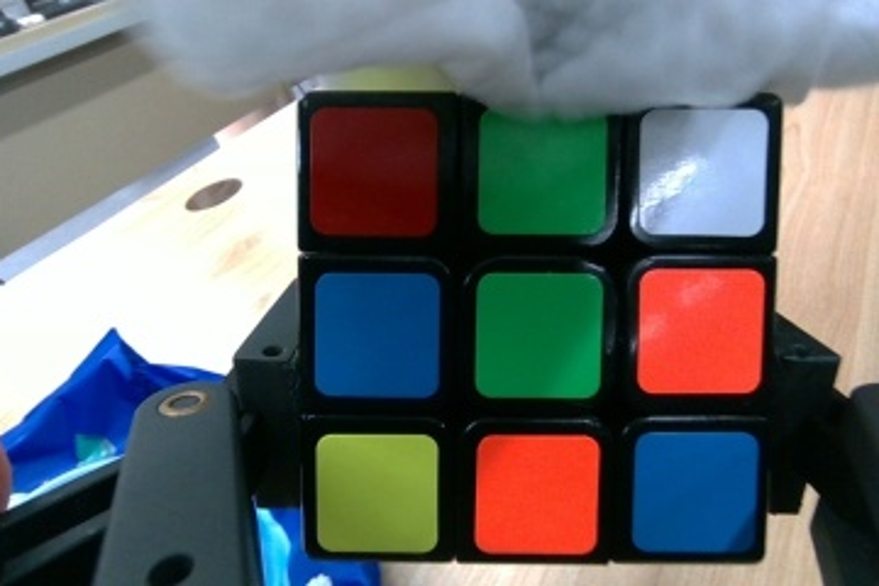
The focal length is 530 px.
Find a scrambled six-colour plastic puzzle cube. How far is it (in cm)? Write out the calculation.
Position in the image: (535, 279)
Opposite edges: (301, 327), (770, 327)
Apparent size = 770 - 301 = 469 px
True size ≈ 6.1 cm
Depth = focal length * true size / apparent size = 530 * 6.1 / 469 = 6.9 cm
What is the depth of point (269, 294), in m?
0.305
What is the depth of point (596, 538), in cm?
7.1
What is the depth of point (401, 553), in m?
0.072
